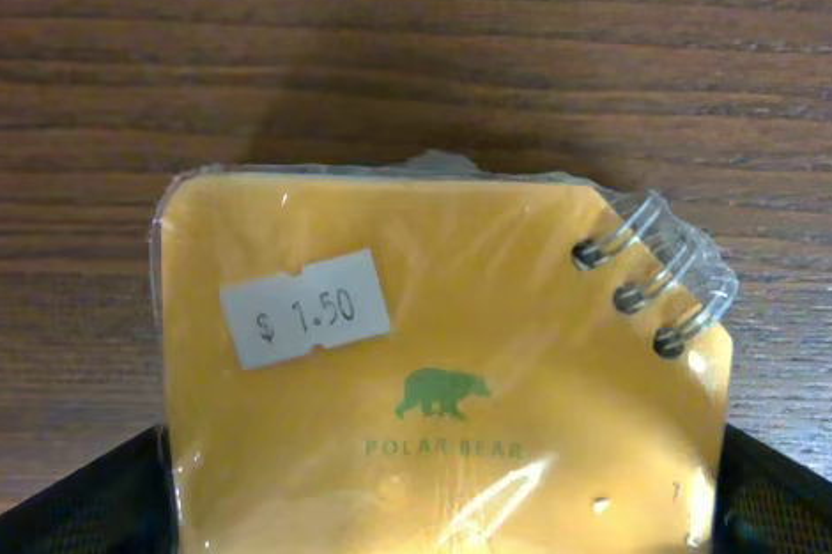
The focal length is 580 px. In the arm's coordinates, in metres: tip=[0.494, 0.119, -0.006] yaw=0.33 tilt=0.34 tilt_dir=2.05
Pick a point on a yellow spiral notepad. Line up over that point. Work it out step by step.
Yellow spiral notepad: pixel (448, 349)
Where the gripper would land: (441, 454)
Offset right in the picture ≈ 0.002 m
Offset up in the picture ≈ 0.024 m
Picture right, in the arm's axes = (cos(yaw), sin(yaw)) = (cos(0.33), sin(0.33)) = (0.946, 0.324)
Picture up, in the arm's axes = (-sin(yaw), cos(yaw)) = (-0.324, 0.946)
Move = offset right * picture right + offset up * picture up = 0.002 * (0.946, 0.324) + 0.024 * (-0.324, 0.946) = (-0.006, 0.023) m
Target = tip + move = (0.494, 0.119) + (-0.006, 0.023) = (0.488, 0.142) m
Distance to move = sqrt((-0.006)^2 + 0.023^2) = 0.024 m
Lined up before moving (within 0.02 m)? 0.024 >= 0.02, so no
